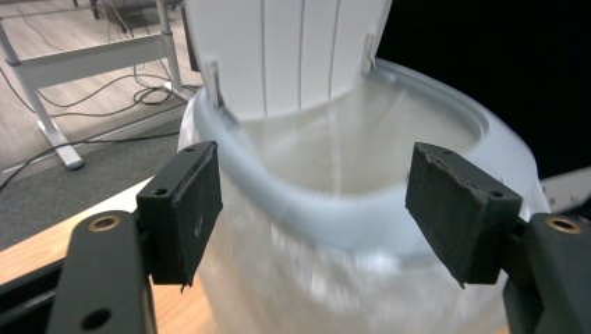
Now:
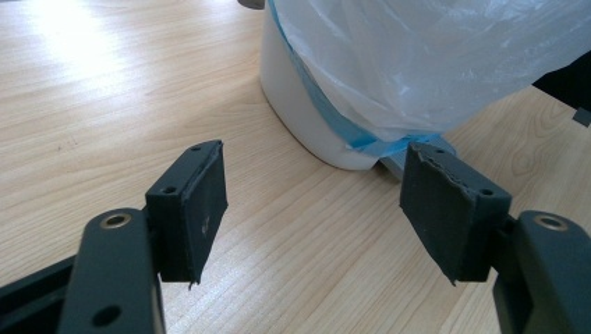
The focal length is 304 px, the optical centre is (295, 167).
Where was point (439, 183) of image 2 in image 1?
on the gripper
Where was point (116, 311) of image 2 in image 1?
on the gripper
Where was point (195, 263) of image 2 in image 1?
on the gripper
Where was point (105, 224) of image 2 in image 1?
on the gripper
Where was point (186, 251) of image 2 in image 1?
on the gripper
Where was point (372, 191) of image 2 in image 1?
out of view
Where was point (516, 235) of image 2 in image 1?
on the gripper
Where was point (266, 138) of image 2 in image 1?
out of view
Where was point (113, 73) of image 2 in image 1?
hidden
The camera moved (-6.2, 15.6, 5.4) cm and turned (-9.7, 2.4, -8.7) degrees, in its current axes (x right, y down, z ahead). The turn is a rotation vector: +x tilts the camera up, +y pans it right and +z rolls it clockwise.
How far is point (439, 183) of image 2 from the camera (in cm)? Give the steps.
Same point in image 1: it moves with the camera, so can't triangulate
Estimated depth ~ 8.6 cm
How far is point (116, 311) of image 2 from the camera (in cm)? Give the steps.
Same point in image 1: it moves with the camera, so can't triangulate
Estimated depth ~ 5.1 cm
